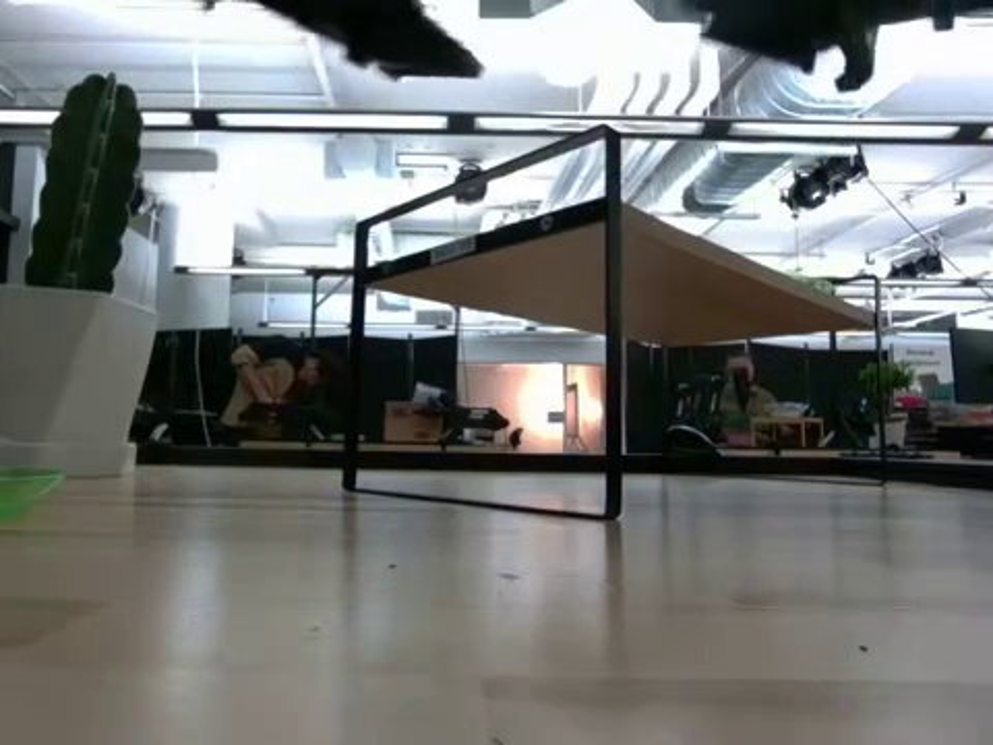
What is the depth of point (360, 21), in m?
0.456
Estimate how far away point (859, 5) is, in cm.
38.2
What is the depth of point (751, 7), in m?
0.403
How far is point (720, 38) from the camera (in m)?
0.471
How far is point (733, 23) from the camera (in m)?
0.463
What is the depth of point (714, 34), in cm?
47.0
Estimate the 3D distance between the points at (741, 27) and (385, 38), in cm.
24.3
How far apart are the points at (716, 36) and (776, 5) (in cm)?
8.5
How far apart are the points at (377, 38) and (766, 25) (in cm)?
26.1
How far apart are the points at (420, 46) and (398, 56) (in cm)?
1.8
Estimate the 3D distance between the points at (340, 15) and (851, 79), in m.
0.343
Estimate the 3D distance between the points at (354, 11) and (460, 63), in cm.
8.0
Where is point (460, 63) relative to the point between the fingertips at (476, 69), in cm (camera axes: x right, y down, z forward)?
-1.2, -0.1, -0.7
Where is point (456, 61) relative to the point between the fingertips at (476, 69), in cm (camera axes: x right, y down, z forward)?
-1.5, -0.3, -0.7
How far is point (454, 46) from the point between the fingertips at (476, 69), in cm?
2.3
